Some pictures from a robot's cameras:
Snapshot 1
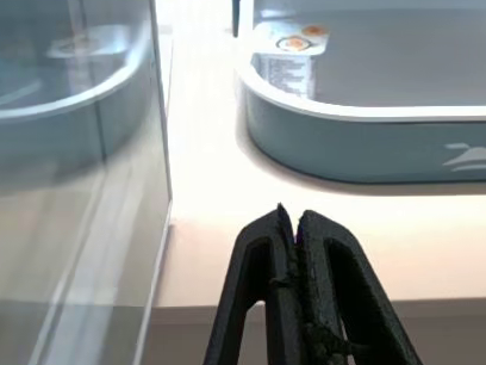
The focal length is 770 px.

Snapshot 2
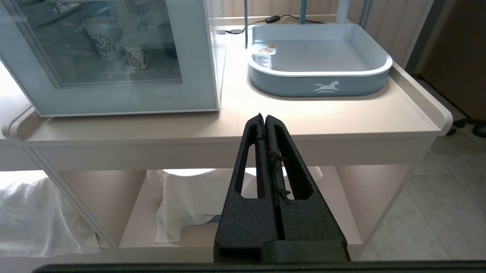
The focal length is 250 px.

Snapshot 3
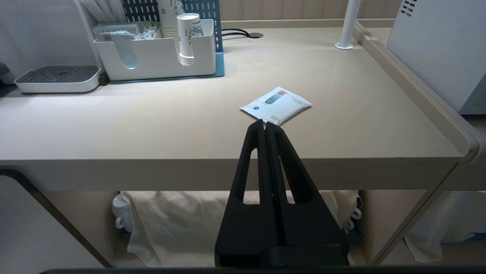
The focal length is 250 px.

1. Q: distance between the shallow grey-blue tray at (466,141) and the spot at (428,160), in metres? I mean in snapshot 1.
Around 0.029 m.
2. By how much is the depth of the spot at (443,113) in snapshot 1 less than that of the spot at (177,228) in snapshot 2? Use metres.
0.270 m.
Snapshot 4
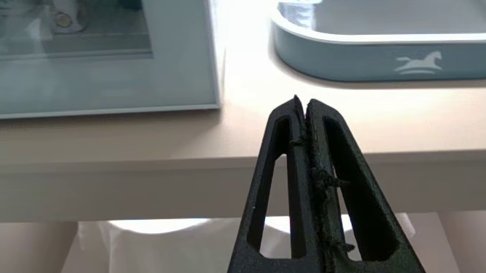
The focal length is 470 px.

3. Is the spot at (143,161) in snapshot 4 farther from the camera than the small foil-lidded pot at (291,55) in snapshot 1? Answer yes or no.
No.
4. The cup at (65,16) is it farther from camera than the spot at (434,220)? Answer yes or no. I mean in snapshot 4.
No.
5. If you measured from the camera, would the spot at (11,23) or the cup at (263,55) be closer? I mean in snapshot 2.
The spot at (11,23).
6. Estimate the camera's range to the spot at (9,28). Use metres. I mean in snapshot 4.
Around 0.472 m.
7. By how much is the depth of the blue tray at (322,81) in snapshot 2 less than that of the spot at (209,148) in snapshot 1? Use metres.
0.088 m.
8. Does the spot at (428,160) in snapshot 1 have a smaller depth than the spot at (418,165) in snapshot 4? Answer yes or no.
No.
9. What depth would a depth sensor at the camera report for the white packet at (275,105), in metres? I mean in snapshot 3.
Around 0.530 m.
